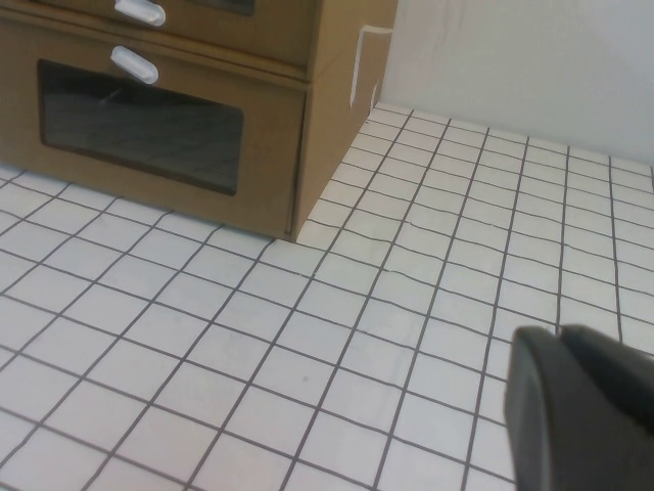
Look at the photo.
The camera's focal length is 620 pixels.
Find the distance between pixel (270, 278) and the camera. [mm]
approximately 489 mm
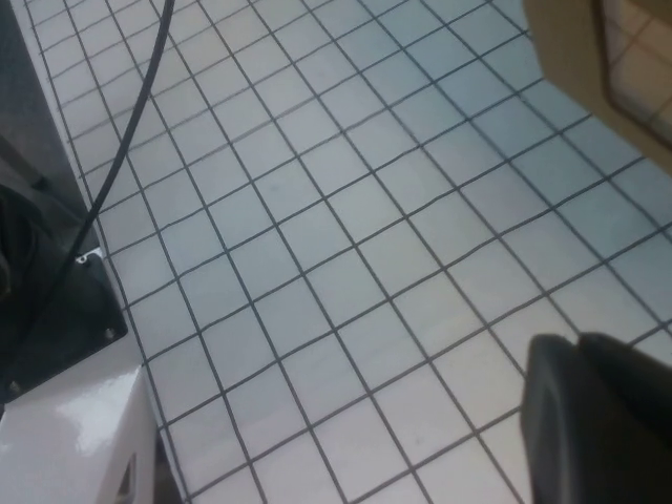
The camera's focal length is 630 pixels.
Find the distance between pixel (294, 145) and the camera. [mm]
approximately 500 mm
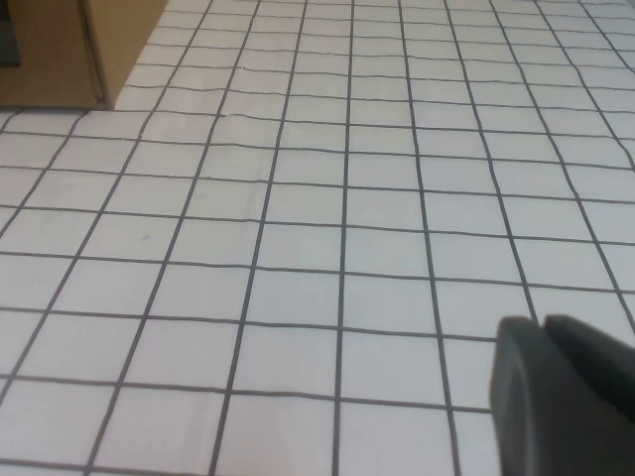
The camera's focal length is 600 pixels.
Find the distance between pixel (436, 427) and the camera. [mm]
approximately 252 mm
